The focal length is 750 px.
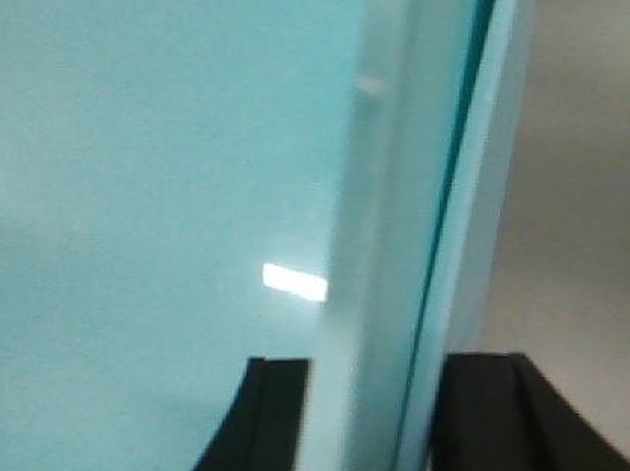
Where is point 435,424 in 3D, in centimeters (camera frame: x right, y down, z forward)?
(1.7, 2.7, 10.6)

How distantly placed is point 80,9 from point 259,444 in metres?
0.142

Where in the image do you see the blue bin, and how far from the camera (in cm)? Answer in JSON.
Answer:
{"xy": [124, 91], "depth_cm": 19.4}

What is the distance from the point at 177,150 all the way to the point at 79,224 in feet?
0.110

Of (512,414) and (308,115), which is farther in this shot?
(308,115)

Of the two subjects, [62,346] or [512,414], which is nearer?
[512,414]

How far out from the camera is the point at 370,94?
7.2 centimetres

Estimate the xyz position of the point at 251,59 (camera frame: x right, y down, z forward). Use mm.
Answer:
(-16, -44, 188)

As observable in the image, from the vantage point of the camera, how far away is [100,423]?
206 mm

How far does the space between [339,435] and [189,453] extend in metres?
0.136

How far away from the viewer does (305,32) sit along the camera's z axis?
18.6cm

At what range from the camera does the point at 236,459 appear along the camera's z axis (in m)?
0.090

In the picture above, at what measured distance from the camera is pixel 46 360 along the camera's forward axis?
21.0 cm

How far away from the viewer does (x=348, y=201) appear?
0.246 feet

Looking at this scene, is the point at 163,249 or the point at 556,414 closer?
the point at 556,414

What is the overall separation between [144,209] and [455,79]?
109 millimetres

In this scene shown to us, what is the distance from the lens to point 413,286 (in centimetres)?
10.2

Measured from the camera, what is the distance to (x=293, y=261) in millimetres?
195
